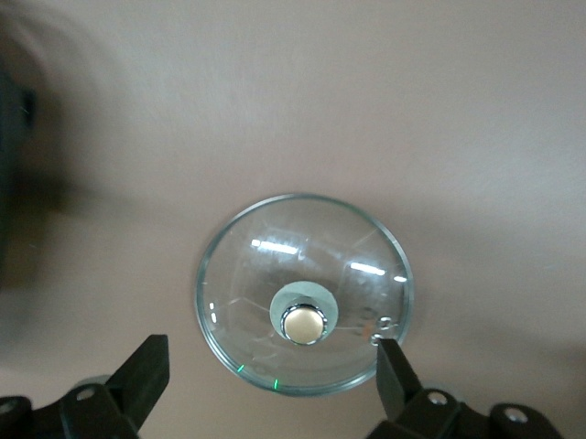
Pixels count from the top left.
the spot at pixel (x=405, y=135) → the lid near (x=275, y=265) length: 19.4 cm.
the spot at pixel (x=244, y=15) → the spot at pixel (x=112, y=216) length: 25.1 cm.
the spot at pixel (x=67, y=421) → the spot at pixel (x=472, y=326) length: 41.0 cm.
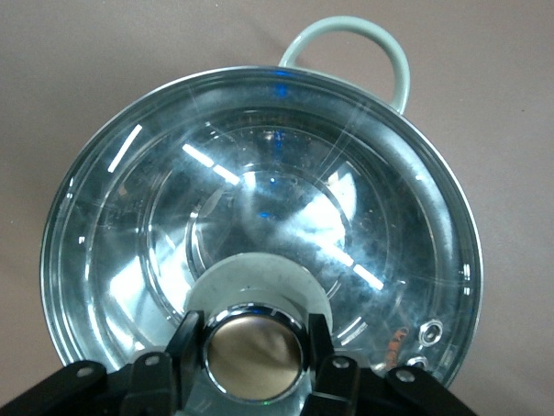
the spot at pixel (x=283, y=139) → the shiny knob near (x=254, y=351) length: 12.2 cm.
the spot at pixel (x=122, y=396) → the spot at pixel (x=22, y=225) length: 29.4 cm.
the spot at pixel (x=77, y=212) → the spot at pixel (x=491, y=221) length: 32.7 cm.
